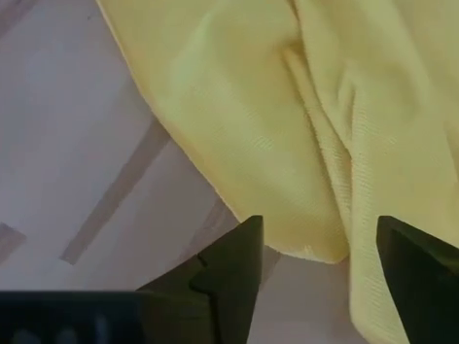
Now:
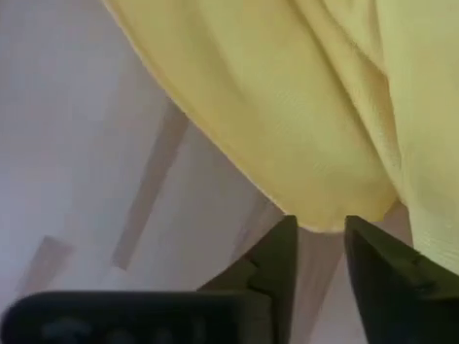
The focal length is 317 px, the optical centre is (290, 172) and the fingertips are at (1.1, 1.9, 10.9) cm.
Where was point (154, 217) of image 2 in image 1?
[114, 218]
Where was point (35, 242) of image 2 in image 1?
out of view
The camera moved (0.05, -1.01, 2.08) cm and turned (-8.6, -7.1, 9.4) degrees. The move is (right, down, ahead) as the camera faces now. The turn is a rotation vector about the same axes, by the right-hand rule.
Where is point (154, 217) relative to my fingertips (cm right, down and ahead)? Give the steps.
Same point in image 1: (114, 218)
Lens distortion: small
With the camera's turn undone = (114, 218) rotated by (8.6, 7.1, -9.4) degrees = (170, 192)
Shift in y = 192 − 217 = -25 px
Pixels from centre = 192 − 172 = 20 px
Depth = (focal length × move down − pixels from centre × move ahead) / shift = (317 × (-1.01) − 20 × 2.08) / (-25) = (-320.17 − 41.6) / (-25) = -361.77 / (-25) = 14.5 cm
Right of the camera = (x − centre x) × depth / focal length = (154 − 290) × 14.5 / 317 = -6.2 cm
Down from the camera = (y − centre y) × depth / focal length = (217 − 172) × 14.5 / 317 = 2.1 cm
Offset = (right, down, depth) − fingertips = (-6.2, 2.1, 14.5) − (1.1, 1.9, 10.9) = (-7.3, 0.2, 3.6) cm
Between the fingers? no
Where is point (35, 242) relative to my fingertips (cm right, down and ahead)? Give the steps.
Same point in image 1: out of view, so can't triangulate
Depth ≈ 14.9 cm
Right of the camera ≈ -12.2 cm
Down from the camera ≈ 3.3 cm
Offset = (right, down, depth) − fingertips = (-12.2, 3.3, 14.9) − (1.1, 1.9, 10.9) = (-13.3, 1.4, 4.0) cm
Between the fingers? no
